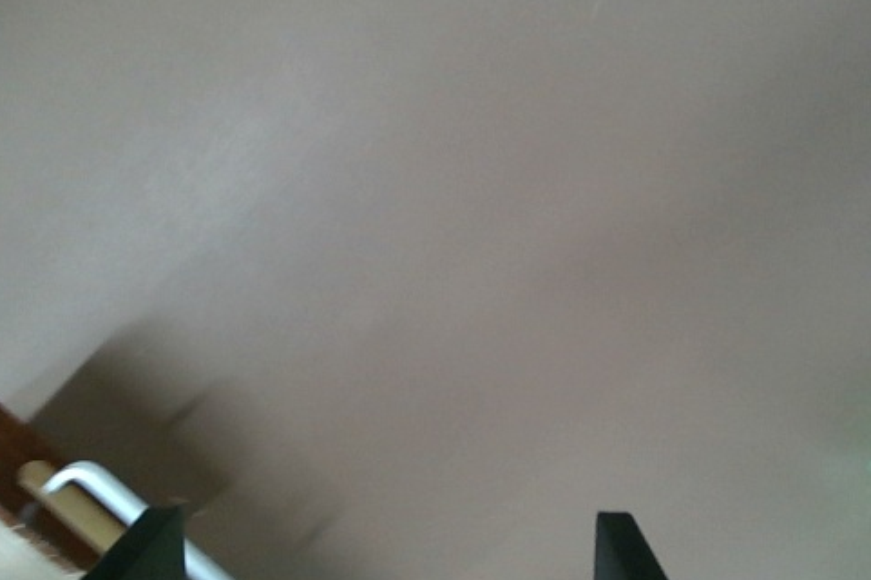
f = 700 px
Depth of the handle near (102, 484) from the viewer? Reply in plain English. -> The handle near (102, 484) is at a depth of 498 millimetres.
Is the handle near (102, 484) leftwards compared to the claw? -> yes
